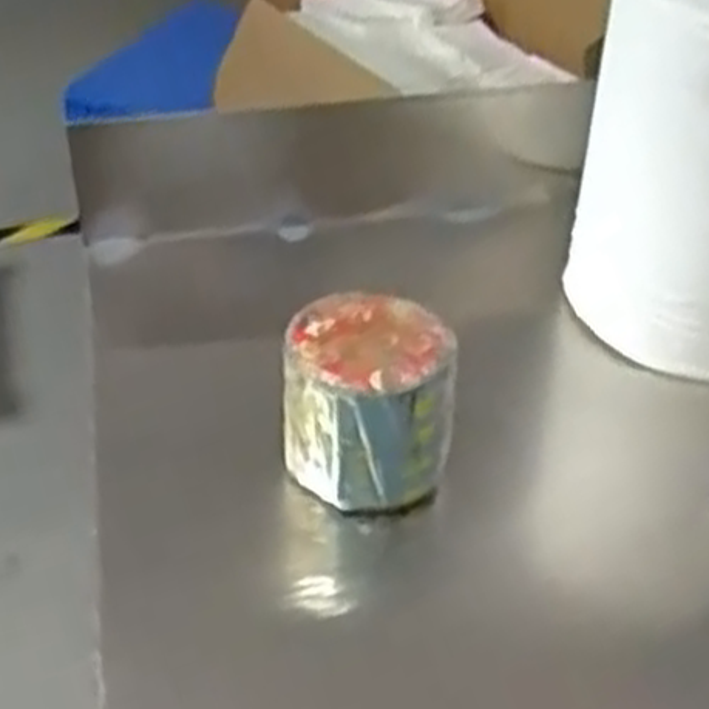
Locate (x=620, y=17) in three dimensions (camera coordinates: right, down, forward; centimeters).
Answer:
(15.5, -19.7, 71.4)

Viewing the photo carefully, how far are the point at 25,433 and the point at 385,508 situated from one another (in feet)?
4.338

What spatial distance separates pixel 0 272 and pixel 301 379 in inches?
77.96

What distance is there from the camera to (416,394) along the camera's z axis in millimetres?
604

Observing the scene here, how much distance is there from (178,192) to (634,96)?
0.309 meters

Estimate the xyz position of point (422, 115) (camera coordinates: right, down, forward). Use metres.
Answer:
(0.046, -0.164, 0.829)

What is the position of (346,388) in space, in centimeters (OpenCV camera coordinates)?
(-0.4, 1.7, 60.8)

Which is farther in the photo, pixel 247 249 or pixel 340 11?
pixel 340 11

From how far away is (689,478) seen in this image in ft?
2.605

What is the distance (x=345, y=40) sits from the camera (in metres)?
2.287

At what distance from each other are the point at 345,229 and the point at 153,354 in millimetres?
184

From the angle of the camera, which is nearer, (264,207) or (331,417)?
(331,417)

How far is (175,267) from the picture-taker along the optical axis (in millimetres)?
874

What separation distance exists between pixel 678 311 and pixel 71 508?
1284mm

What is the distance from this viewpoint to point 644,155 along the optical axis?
72.0cm

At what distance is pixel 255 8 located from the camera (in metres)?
2.219

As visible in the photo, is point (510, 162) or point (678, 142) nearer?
point (678, 142)

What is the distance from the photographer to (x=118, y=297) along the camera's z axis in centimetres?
88.2

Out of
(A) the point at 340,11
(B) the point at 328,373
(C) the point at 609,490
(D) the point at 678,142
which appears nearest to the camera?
(B) the point at 328,373

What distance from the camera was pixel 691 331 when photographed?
0.741 m

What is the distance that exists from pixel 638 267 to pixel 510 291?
0.240 m

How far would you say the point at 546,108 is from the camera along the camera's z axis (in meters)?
0.834

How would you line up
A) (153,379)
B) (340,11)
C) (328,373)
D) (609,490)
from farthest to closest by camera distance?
1. (340,11)
2. (153,379)
3. (609,490)
4. (328,373)
